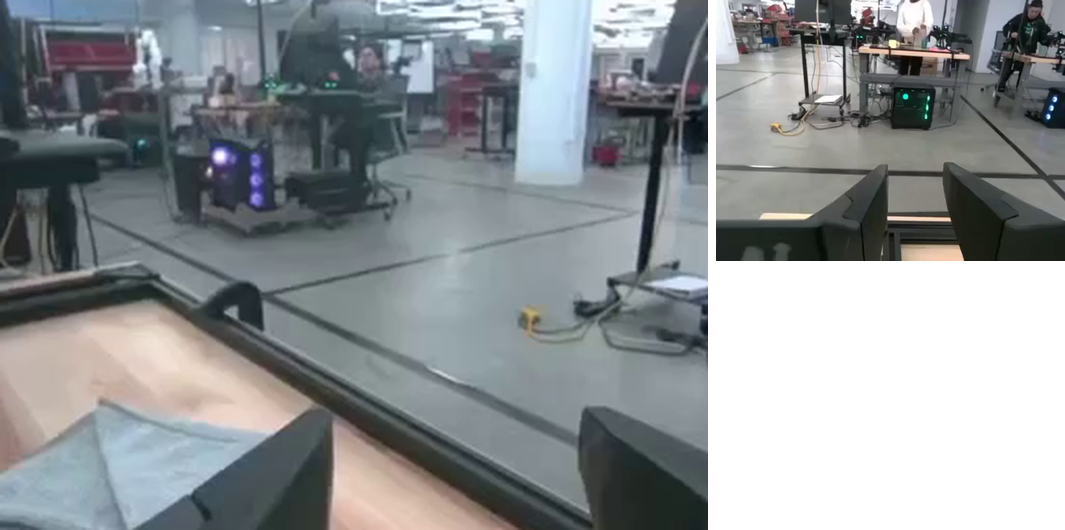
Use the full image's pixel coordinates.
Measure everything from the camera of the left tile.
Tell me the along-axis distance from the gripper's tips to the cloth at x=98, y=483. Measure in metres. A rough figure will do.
Around 0.25 metres to go.
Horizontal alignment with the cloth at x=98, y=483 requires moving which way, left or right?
left
